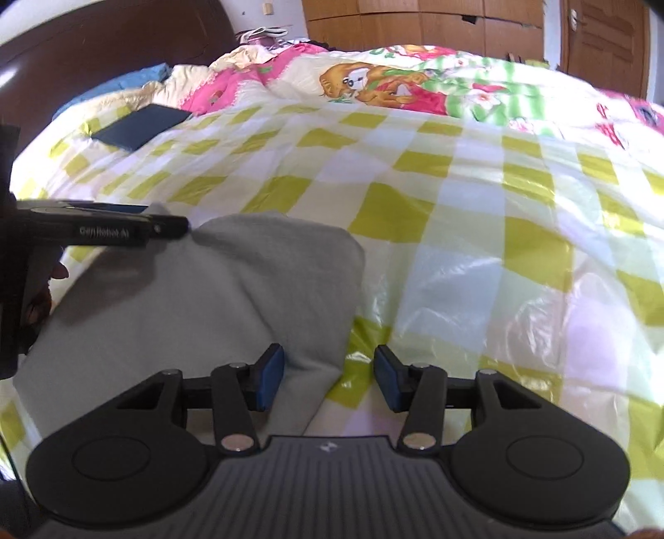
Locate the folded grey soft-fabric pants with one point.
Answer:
[216, 290]

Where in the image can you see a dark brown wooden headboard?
(104, 54)

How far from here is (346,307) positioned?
15.4 cm

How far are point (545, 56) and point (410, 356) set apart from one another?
7.620 ft

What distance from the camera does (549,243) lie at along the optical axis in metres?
0.184

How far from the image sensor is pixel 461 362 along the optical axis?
0.148 m

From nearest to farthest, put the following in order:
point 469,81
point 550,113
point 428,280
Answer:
point 428,280 → point 550,113 → point 469,81

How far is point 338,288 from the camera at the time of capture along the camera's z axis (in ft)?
0.522

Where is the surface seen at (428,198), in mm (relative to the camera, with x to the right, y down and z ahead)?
(81, -64, 232)

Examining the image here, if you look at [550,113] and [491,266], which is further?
[550,113]

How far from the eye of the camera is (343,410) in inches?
5.32

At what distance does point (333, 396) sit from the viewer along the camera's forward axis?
0.440 ft

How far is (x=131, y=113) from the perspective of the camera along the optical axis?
59.9cm

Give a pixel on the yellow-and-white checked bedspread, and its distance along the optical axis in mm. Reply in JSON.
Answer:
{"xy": [416, 199], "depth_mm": 232}

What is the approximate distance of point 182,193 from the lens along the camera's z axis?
0.313 metres

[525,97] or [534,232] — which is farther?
[525,97]

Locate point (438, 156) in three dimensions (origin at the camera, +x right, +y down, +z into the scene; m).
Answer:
(0.120, -0.131, 0.299)

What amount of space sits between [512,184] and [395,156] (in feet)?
0.418

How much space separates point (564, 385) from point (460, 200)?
16.0 centimetres

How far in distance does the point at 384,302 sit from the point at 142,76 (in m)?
0.953
